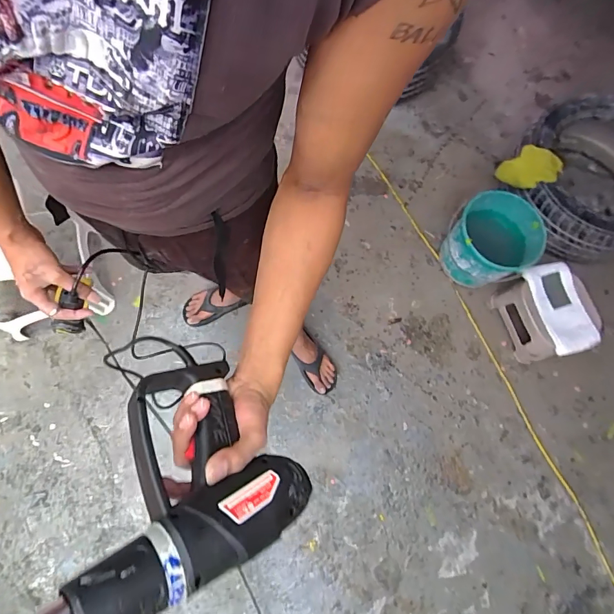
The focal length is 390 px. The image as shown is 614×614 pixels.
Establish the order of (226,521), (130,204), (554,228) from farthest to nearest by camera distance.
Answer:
(554,228)
(130,204)
(226,521)

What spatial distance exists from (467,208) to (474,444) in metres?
0.803

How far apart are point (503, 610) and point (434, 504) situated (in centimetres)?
35.0

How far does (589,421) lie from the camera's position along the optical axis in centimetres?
138.7

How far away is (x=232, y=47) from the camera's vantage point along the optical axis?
9.43 inches

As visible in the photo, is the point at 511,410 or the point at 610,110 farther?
the point at 610,110

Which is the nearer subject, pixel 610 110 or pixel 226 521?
pixel 226 521

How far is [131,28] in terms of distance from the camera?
0.231m

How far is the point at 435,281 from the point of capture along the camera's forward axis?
60.48 inches

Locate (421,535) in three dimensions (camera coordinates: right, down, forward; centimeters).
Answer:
(36.7, 72.8, 124.2)

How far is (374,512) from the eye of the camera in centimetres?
125.5

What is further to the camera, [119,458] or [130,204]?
[119,458]

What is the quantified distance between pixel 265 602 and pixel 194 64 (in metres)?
1.418

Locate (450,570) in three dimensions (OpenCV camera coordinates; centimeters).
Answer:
(45.0, 82.6, 122.2)

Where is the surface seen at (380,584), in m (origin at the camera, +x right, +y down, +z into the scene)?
(0.228, 0.858, 1.206)

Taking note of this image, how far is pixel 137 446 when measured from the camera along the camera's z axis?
1.144 ft

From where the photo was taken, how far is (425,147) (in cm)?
171.5

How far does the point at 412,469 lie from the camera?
1304 millimetres

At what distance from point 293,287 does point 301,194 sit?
0.102 metres

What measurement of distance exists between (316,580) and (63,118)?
4.448ft

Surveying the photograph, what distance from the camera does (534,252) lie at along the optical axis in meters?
1.263

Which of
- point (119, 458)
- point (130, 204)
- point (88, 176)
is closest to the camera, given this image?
point (88, 176)

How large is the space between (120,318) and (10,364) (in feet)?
1.295
